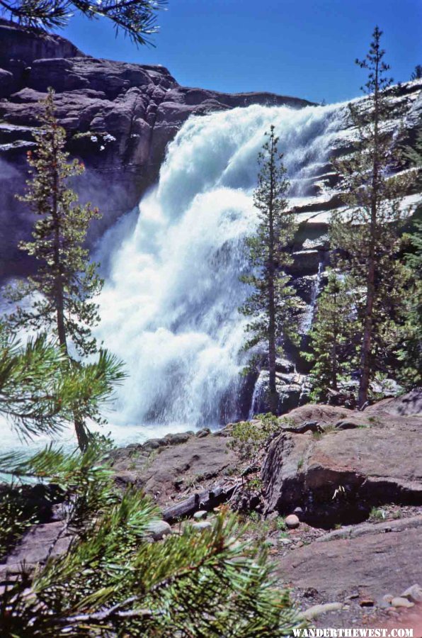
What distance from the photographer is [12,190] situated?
41.1m

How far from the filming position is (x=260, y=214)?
96.0ft

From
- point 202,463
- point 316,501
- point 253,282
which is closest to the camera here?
point 316,501

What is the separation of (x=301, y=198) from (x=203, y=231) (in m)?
7.56

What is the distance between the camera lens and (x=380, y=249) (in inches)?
651

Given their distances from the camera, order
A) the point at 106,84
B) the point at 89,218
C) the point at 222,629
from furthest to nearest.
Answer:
the point at 106,84 > the point at 89,218 > the point at 222,629

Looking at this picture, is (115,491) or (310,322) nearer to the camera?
(115,491)

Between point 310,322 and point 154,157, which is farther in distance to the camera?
point 154,157

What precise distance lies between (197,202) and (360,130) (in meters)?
21.3

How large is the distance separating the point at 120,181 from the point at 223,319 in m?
23.5

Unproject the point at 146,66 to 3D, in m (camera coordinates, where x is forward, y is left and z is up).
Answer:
(55.91, 8.32, 32.69)

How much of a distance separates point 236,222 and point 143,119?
22.5 metres

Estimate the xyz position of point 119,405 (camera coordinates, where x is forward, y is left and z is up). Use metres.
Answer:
(24.91, 5.31, -4.98)

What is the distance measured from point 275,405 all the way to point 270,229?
332 inches

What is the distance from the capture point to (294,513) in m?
6.64

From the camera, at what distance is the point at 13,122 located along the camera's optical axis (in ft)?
142

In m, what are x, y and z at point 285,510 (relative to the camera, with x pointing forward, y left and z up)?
(6.77, -1.18, -3.01)

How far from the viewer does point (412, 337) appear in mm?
14977

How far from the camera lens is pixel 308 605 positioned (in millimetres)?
4094

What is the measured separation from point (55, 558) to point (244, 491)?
668 centimetres

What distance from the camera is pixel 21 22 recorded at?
3.19 metres

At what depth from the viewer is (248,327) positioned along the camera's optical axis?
68.9ft

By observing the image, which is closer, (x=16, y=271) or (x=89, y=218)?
(x=89, y=218)
